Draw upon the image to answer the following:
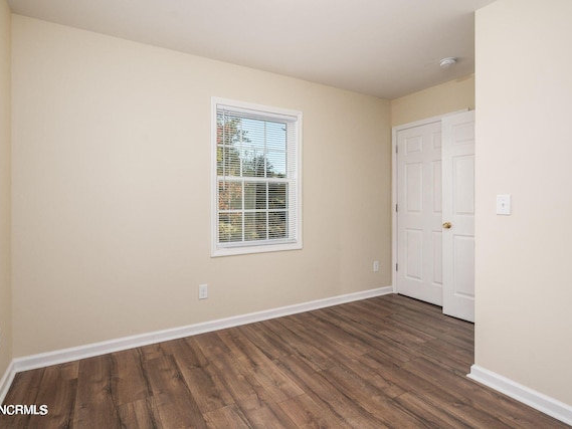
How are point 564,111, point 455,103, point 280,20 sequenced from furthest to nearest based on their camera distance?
1. point 455,103
2. point 280,20
3. point 564,111

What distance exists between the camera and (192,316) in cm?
288

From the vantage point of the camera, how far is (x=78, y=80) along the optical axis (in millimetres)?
2390

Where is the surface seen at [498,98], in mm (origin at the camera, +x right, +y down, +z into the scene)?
(1352, -737, 2064)

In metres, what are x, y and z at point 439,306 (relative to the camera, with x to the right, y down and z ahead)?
(1.75, 1.06, 3.68)

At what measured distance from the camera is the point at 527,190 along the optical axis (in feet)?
6.35

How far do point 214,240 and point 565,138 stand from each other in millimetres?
2590

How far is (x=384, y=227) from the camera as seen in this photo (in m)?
4.18

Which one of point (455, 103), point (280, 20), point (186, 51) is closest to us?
point (280, 20)

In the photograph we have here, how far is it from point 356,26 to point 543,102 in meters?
1.35

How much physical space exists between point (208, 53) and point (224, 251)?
1.80 meters

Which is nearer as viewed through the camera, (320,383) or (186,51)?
(320,383)

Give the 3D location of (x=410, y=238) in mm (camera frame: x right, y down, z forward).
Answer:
(1566, 304, 4045)

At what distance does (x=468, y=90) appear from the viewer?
3377 millimetres

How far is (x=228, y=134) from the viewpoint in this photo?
3089 mm

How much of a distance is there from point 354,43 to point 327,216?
1766mm

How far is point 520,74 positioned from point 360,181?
2.11 meters

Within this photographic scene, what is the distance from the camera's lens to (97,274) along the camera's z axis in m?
2.48

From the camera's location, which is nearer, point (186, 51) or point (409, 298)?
point (186, 51)

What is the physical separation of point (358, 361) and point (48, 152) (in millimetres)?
2763

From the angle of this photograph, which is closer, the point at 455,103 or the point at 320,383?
the point at 320,383

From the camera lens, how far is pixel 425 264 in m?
3.85

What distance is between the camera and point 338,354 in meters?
2.52
